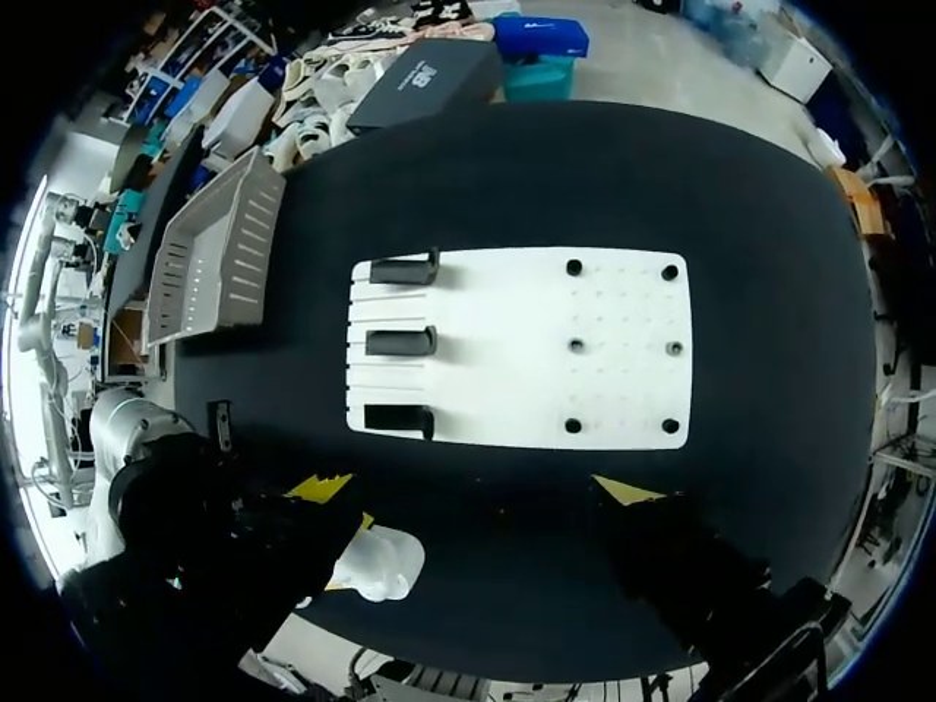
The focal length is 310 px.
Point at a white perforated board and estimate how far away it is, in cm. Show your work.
Location: (505, 380)
Opposite edges: (516, 447), (523, 249)
Size in pixels = √((523 - 516)² + (447 - 249)²) = 198 px
Actual size ≈ 15.7 cm
Distance from the camera = focal length × actual size / size in pixels = 310 × 15.7 / 198 = 24.6 cm
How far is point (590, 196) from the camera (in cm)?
22.7
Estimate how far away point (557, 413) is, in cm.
22.8
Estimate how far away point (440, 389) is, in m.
0.250
